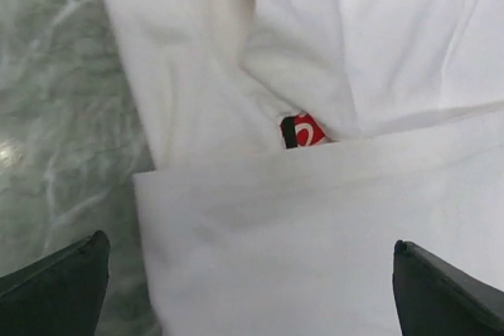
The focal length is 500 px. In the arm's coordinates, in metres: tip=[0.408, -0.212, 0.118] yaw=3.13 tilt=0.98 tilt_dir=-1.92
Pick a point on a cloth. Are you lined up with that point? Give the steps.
Cloth: pixel (367, 10)
Spot straight below the gripper: (161, 227)
Gap right in the picture ≈ 0.121 m
Gap up in the picture ≈ 0.130 m
Picture right, in the arm's axes = (cos(yaw), sin(yaw)) = (cos(3.13), sin(3.13)) = (-1.000, 0.012)
Picture up, in the arm's axes = (-sin(yaw), cos(yaw)) = (-0.012, -1.000)
Move = gap right · picture right + gap up · picture up = 0.121 · (-1.000, 0.012) + 0.130 · (-0.012, -1.000) = (-0.123, -0.129) m
Target = tip + move = (0.408, -0.212) + (-0.123, -0.129) = (0.285, -0.341) m
Distance to move = √((-0.123)² + (-0.129)²) = 0.178 m
Lined up (within 0.02 m)? 0.178 ≥ 0.02, so no
